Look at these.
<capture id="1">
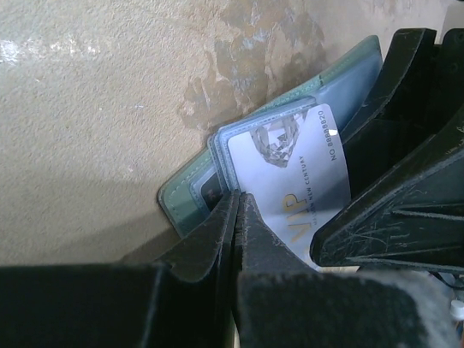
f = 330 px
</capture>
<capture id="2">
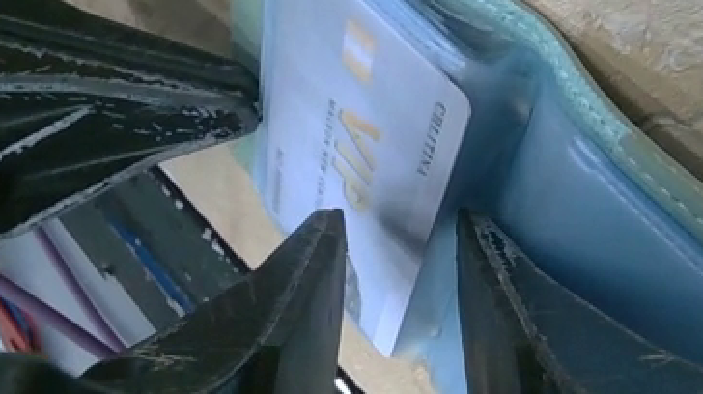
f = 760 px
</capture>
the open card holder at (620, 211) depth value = 4.4 in
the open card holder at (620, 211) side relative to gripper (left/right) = Right
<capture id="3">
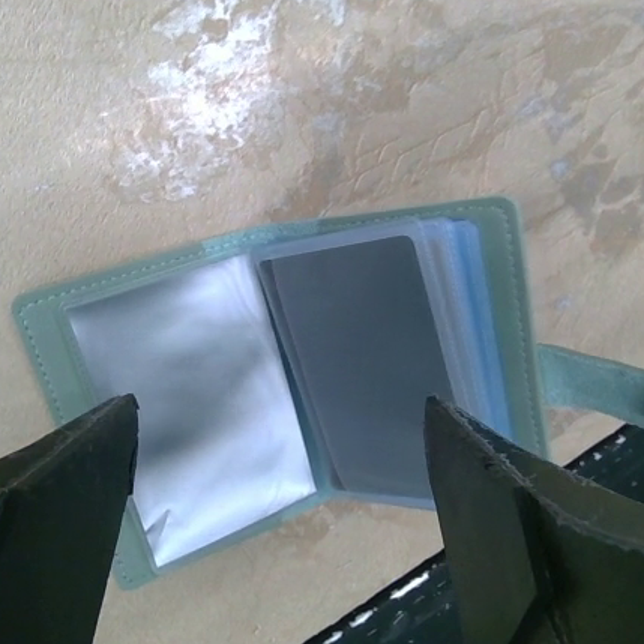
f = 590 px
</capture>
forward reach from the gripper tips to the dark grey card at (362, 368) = 0.9 in
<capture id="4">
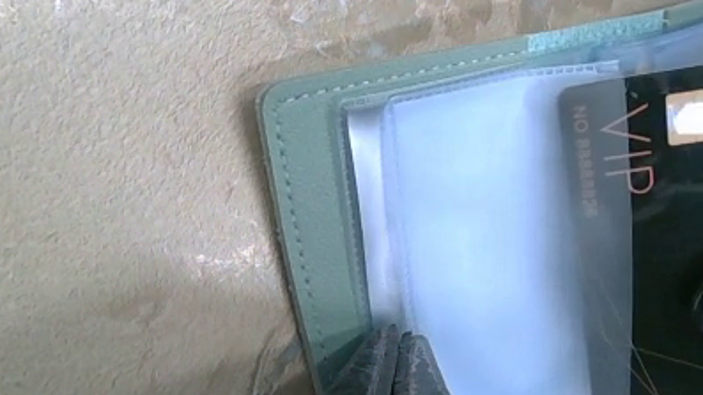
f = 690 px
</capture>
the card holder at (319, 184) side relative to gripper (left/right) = Left
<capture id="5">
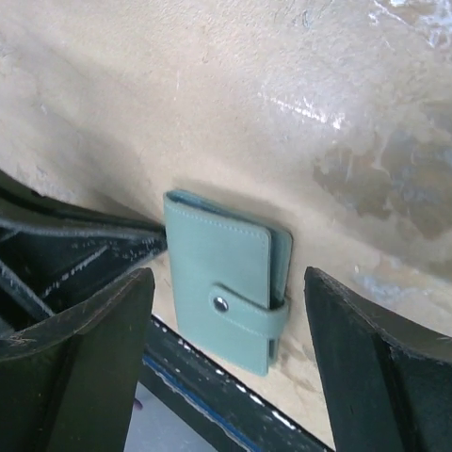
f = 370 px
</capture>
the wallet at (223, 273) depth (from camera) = 8.0 in
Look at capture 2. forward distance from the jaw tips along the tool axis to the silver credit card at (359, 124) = 0.5 in
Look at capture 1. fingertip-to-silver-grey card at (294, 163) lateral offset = Right 1.0 in
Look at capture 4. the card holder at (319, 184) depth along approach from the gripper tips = 0.6 in
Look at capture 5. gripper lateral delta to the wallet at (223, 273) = Left 0.1 in
